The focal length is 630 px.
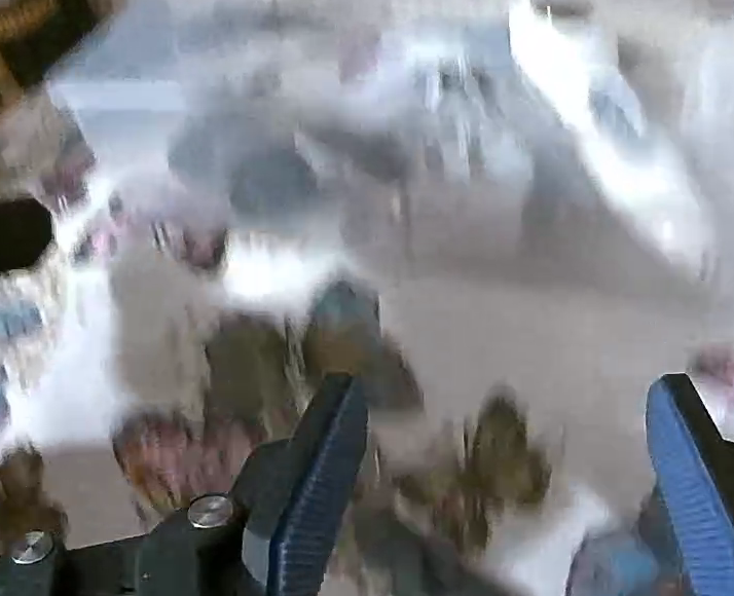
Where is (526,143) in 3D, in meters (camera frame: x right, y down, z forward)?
(0.044, -0.043, 0.168)

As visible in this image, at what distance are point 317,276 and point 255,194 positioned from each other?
0.114ft

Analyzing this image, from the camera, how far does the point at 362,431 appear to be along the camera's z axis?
11.4cm

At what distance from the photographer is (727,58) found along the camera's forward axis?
9.72 inches

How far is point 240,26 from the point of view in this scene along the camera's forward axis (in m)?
0.347

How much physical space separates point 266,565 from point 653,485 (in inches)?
4.56

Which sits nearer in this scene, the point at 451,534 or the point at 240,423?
the point at 451,534

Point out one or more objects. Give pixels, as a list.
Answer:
- box [477, 128]

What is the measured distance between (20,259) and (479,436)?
0.126m

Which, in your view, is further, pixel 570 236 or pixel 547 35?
pixel 547 35

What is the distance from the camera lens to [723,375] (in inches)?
6.46

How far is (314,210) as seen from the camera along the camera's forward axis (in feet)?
0.682

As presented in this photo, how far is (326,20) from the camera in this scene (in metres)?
0.333

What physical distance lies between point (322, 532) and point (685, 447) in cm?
5.6

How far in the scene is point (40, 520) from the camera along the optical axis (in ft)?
0.580

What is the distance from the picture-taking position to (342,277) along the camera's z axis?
0.215 metres

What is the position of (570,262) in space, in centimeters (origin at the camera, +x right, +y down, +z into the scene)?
(6.3, -1.1, 19.2)

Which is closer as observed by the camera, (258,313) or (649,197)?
(649,197)
